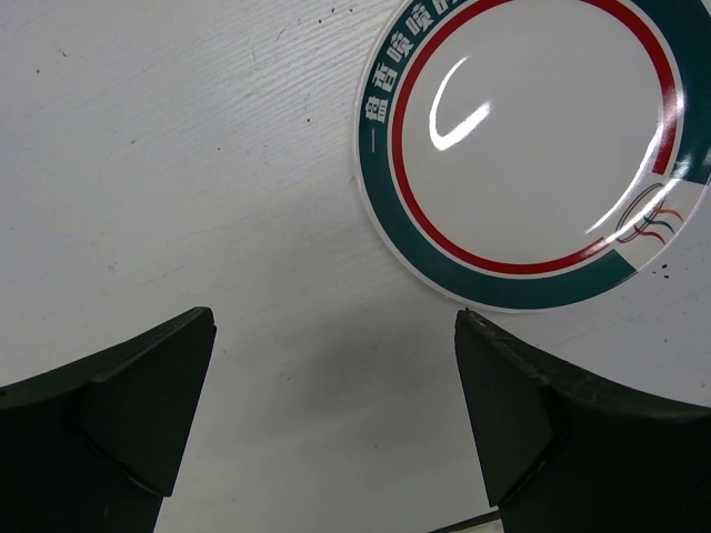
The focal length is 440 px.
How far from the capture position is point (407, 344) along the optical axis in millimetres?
255

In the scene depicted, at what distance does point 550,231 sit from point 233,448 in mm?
229

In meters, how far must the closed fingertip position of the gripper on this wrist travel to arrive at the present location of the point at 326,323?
0.107

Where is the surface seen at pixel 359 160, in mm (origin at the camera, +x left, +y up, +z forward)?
(-6, 57, 225)

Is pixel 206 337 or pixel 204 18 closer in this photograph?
pixel 206 337

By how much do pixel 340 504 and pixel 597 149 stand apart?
0.259m

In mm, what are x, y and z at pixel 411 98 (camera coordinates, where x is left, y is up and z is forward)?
(-33, 88, 222)

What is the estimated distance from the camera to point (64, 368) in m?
0.090

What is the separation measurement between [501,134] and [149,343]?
19.5 cm

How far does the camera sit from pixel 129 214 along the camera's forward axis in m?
0.248

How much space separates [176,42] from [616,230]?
0.252m

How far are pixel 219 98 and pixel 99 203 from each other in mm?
92

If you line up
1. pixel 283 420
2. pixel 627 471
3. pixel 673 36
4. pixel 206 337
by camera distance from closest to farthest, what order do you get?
pixel 627 471 < pixel 206 337 < pixel 673 36 < pixel 283 420

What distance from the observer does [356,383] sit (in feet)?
0.860

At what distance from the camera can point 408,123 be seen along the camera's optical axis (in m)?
0.225

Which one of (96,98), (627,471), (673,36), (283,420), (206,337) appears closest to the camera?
(627,471)

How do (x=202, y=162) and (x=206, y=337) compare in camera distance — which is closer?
(x=206, y=337)

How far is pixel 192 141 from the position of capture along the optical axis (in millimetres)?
237

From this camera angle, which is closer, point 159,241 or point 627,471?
point 627,471

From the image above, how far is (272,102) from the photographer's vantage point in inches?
9.08

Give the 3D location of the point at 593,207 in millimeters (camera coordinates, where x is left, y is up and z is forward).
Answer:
(-130, 34, 229)

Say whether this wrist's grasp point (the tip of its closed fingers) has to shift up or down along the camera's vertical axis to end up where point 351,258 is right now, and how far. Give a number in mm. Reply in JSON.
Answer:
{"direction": "up", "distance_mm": 24}

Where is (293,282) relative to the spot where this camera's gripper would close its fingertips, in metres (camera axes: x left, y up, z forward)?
(0.025, 0.010, 0.101)

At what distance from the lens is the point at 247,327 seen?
0.847 feet

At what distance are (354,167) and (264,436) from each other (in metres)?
0.174

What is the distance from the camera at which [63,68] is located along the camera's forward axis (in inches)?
9.16

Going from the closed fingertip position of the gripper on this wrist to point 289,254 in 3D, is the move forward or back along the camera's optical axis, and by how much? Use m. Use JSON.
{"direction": "forward", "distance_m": 0.098}
